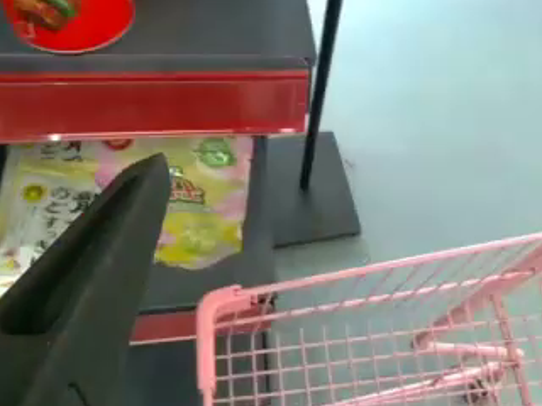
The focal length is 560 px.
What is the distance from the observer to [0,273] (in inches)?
26.05

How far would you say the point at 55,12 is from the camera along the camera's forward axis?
0.285m

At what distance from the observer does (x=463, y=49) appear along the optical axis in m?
1.709

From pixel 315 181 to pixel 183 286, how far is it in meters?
0.733

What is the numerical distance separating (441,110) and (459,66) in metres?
0.200

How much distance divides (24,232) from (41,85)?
418 millimetres

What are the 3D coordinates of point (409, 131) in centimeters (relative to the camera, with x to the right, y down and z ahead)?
(39.0, -20.3, 154.6)

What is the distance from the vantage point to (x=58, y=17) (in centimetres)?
28.8

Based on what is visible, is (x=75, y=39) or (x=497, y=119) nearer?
(x=75, y=39)

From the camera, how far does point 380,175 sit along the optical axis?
1472 mm

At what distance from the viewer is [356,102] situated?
1588 mm

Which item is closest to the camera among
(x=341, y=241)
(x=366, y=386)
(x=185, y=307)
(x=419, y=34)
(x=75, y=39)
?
(x=75, y=39)

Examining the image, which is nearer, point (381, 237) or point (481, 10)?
point (381, 237)

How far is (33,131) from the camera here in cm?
32.1

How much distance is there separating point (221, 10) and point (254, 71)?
47 millimetres

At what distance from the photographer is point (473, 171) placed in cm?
148.4

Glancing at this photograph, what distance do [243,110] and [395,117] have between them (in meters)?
1.309

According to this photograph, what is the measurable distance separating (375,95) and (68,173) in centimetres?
107.7

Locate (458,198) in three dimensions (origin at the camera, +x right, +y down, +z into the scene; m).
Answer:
(0.498, -0.011, 1.443)

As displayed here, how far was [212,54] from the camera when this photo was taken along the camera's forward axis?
31.5 cm

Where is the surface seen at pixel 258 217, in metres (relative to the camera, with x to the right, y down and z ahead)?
(-0.015, 0.019, 0.735)

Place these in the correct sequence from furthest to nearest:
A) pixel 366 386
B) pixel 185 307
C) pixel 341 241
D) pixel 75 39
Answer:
pixel 341 241 → pixel 366 386 → pixel 185 307 → pixel 75 39
